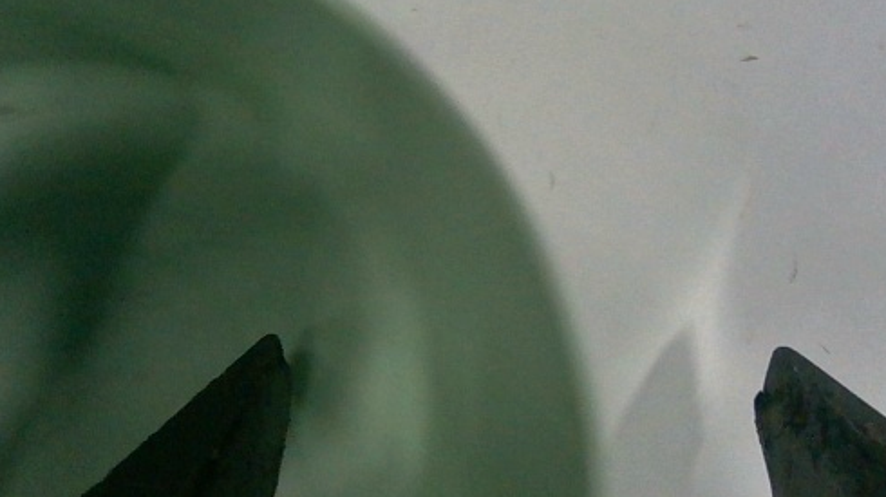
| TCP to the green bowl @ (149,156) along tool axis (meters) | 0.015 |
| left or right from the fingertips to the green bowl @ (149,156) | left |
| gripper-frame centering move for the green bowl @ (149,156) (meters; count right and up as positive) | [-0.054, 0.025] |
